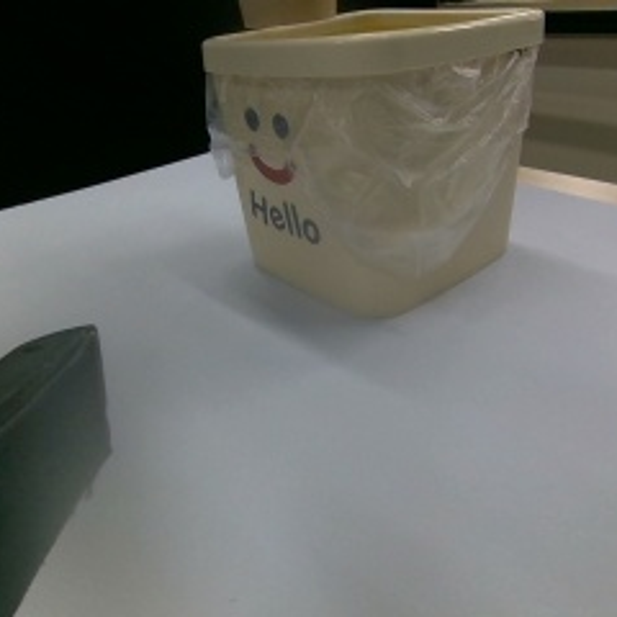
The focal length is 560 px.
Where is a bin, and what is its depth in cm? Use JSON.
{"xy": [368, 101], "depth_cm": 25.6}
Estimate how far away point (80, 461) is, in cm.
8.0
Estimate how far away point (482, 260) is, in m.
0.356
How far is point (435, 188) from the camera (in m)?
0.292
